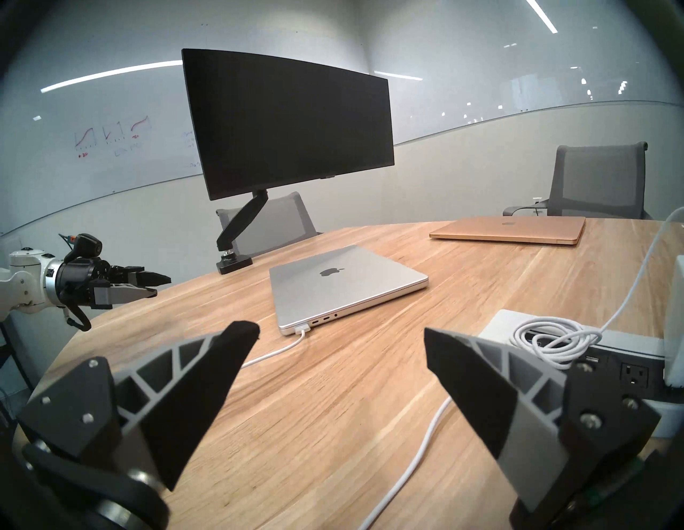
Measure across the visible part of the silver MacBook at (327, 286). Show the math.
Real size ≈ 21.7 cm
Opposite edges: (274, 303), (401, 264)
Apparent size = √((401 − 274)² + (303 − 264)²) = 133 px
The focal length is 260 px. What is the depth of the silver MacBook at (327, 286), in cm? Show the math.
Distance from the camera = focal length × real size ÷ apparent size = 260 × 21.7 ÷ 133 = 42.4 cm
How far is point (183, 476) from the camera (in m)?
0.154
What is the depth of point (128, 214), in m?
1.547
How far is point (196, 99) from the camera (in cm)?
53.9
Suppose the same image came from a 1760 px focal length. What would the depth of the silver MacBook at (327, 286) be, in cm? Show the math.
Distance from the camera = focal length × real size ÷ apparent size = 1760 × 21.7 ÷ 133 = 287.2 cm
